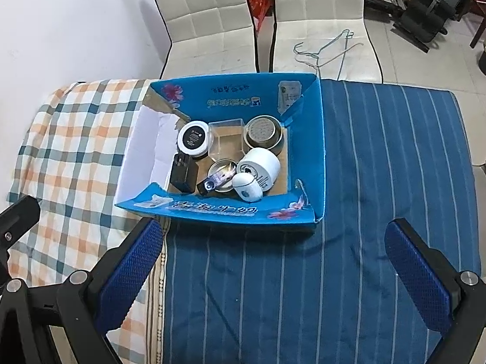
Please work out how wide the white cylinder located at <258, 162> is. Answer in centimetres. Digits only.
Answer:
6.2
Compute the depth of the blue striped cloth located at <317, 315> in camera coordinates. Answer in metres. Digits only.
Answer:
0.371
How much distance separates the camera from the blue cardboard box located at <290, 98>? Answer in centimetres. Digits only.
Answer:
47.9
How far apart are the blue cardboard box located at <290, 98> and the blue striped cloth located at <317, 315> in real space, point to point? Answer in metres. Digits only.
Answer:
0.384
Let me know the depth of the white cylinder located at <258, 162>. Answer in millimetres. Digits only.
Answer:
421
